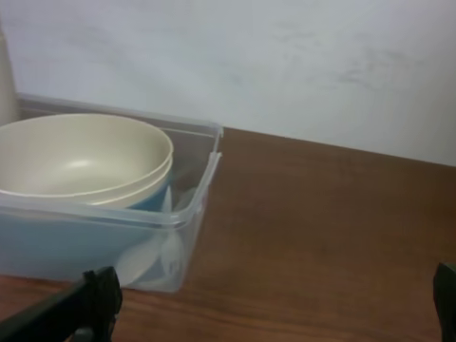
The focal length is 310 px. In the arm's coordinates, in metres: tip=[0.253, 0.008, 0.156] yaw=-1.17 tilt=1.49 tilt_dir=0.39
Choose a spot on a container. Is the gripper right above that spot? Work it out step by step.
Container: at (36, 238)
Spot straight below the gripper: below the picture
Offset right in the picture ≈ -0.163 m
Offset up in the picture ≈ 0.109 m
Picture right, in the arm's axes = (cos(yaw), sin(yaw)) = (cos(-1.17), sin(-1.17)) = (0.390, -0.921)
Picture up, in the arm's axes = (-sin(yaw), cos(yaw)) = (0.921, 0.390)
Move = offset right · picture right + offset up · picture up = -0.163 · (0.390, -0.921) + 0.109 · (0.921, 0.390) = (0.037, 0.193) m
Goal = tip + move = (0.253, 0.008) + (0.037, 0.193) = (0.290, 0.201) m
Distance to move = √(0.037² + 0.193²) = 0.197 m
Lined up (within 0.02 m)? 0.197 ≥ 0.02, so no
